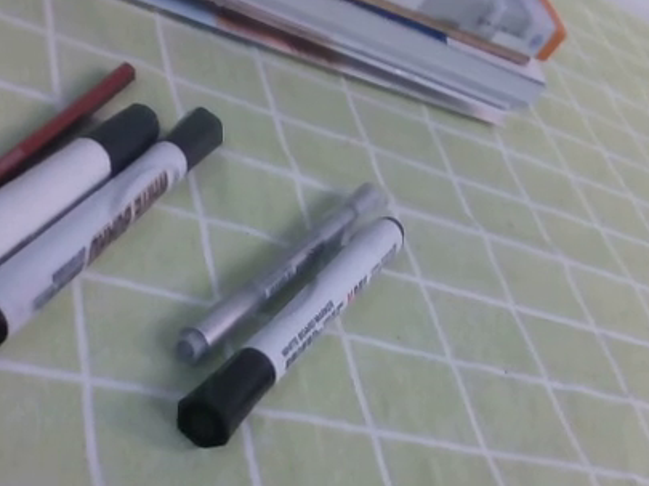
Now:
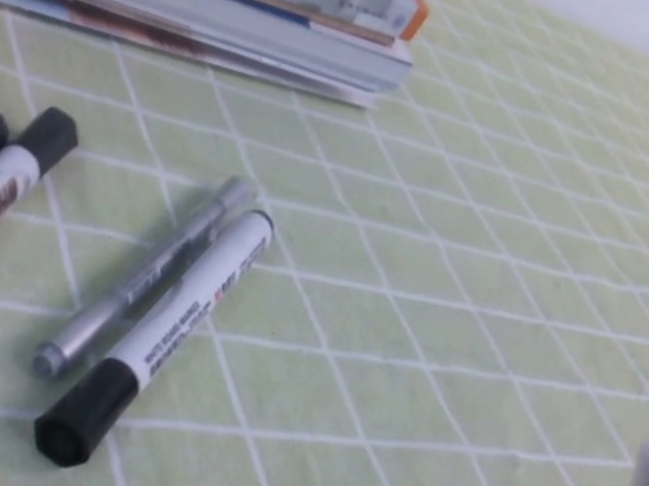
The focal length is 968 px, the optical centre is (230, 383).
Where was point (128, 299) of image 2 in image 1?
[266, 293]
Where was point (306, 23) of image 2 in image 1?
[443, 38]
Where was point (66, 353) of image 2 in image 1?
[208, 340]
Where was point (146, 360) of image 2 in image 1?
[283, 352]
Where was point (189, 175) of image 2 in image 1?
[323, 180]
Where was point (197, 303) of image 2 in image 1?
[331, 303]
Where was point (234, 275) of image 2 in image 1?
[366, 278]
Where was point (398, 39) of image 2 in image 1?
[533, 58]
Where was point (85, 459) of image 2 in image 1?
[224, 442]
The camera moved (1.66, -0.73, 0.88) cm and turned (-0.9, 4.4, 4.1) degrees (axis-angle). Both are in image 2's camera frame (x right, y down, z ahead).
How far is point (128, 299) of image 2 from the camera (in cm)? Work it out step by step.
Match in image 1: (266, 293)
Lens distortion: small
With the camera's turn undone = (266, 293) rotated by (0.9, -4.4, -4.1) degrees = (185, 278)
Disparity in x = 185 - 128 = 57 px
Pixels from centre = 185 - 230 = -45 px
Depth = (focal length × move right - pixels from centre × move ahead) / disparity = (968 × 1.66 - (-45) × 0.88) / 57 = (1606.88 - (-39.6)) / 57 = 1646.48 / 57 = 28.9 cm
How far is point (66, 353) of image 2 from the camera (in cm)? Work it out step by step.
Match in image 1: (208, 340)
Lens distortion: small
With the camera's turn undone = (208, 340) rotated by (0.9, -4.4, -4.1) degrees = (130, 329)
Disparity in x = 130 - 66 = 64 px
Pixels from centre = 130 - 230 = -100 px
Depth = (focal length × move right - pixels from centre × move ahead) / disparity = (968 × 1.66 - (-100) × 0.88) / 64 = (1606.88 - (-88)) / 64 = 1694.88 / 64 = 26.5 cm
